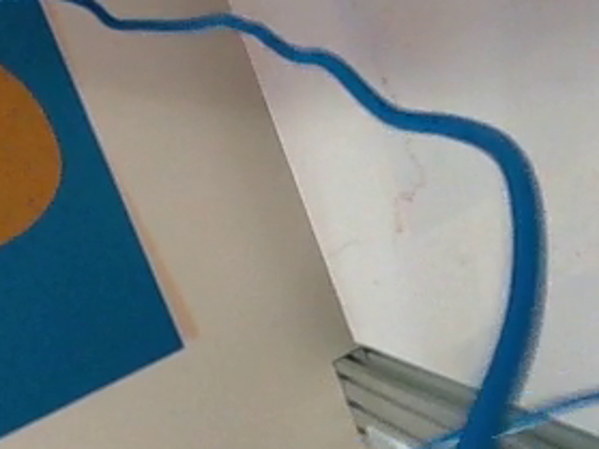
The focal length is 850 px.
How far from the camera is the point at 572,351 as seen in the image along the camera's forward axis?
1.487 ft

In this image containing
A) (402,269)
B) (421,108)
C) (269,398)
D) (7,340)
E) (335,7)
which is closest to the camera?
(421,108)

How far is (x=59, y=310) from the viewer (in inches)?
27.53

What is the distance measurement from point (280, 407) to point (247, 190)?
203 mm

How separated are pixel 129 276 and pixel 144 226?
0.144 ft

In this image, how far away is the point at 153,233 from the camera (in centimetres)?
72.6

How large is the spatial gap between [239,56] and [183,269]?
0.633ft

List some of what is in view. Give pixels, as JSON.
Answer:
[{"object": "cable", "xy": [522, 261]}]

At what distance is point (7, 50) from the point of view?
2.212 ft

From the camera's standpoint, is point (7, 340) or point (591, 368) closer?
point (591, 368)

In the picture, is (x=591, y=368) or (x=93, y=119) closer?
(x=591, y=368)

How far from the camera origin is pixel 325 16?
0.545 metres

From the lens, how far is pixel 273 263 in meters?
0.771

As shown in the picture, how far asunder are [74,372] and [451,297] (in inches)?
13.26

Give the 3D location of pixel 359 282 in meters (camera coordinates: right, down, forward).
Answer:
(0.048, 0.046, 0.671)

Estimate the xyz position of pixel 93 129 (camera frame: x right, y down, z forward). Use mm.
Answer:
(-170, -78, 703)

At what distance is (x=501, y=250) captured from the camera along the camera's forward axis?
18.71 inches

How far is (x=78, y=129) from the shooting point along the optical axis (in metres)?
0.698
